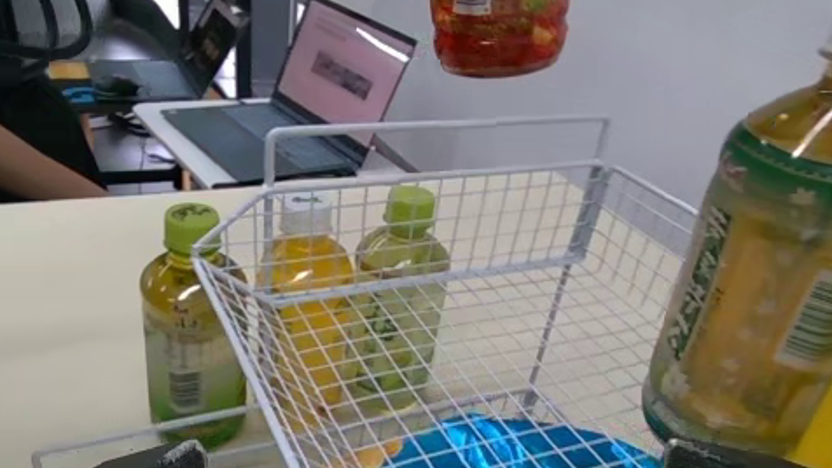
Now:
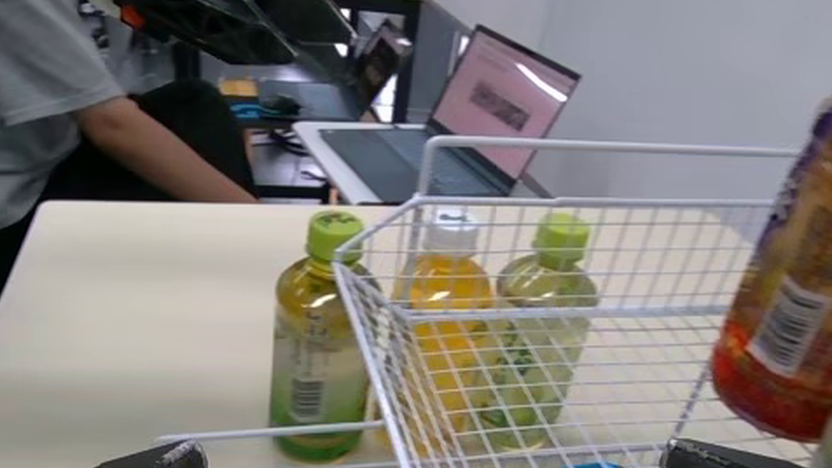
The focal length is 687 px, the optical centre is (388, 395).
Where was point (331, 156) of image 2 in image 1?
[177, 137]
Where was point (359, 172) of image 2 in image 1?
[208, 151]
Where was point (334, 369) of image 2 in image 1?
[209, 358]
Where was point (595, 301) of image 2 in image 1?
[445, 266]
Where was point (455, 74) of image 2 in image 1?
[294, 44]
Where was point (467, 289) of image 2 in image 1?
[326, 268]
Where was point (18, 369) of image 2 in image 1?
out of view
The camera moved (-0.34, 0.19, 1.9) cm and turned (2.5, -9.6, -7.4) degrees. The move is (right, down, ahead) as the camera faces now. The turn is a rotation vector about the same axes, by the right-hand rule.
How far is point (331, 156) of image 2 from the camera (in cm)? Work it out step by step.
Match in image 1: (177, 137)
Lens distortion: small
Without the rotation = (177, 137) rotated by (-2.5, 9.6, 7.4) degrees = (331, 162)
Disparity in y = 162 - 156 = 6 px, too small to triangulate
Estimated depth ≈ 112.4 cm
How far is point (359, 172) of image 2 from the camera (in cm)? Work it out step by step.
Match in image 1: (208, 151)
Lens distortion: small
Without the rotation = (208, 151) rotated by (-2.5, 9.6, 7.4) degrees = (358, 177)
Disparity in y = 177 - 172 = 5 px, too small to triangulate
Estimated depth ≈ 108.4 cm
